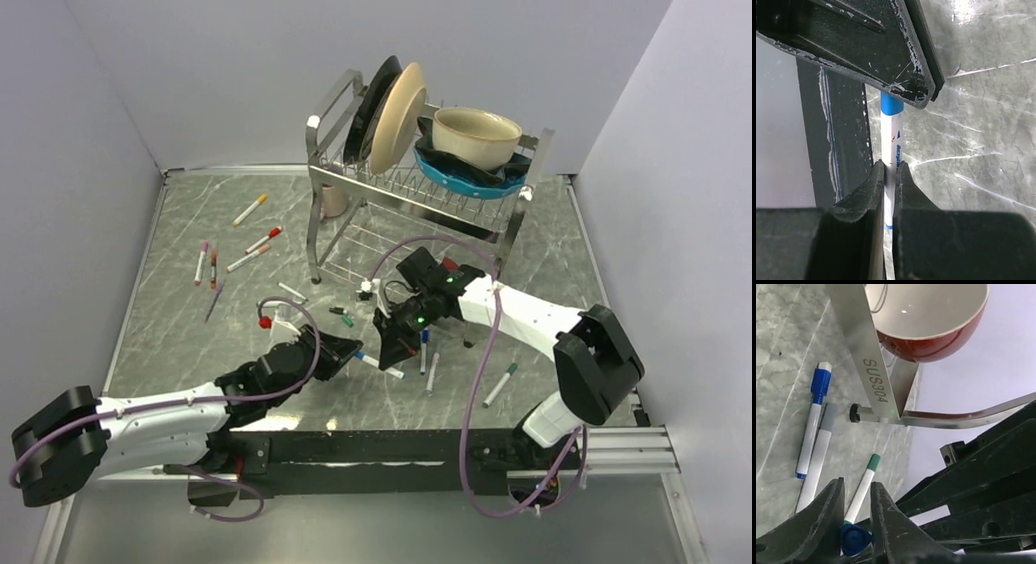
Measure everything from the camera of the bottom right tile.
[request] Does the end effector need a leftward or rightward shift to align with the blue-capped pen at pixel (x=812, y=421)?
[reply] left
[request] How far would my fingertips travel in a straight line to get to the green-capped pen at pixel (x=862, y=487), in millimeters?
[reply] 315
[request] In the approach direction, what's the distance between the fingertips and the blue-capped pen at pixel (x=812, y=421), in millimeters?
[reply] 136
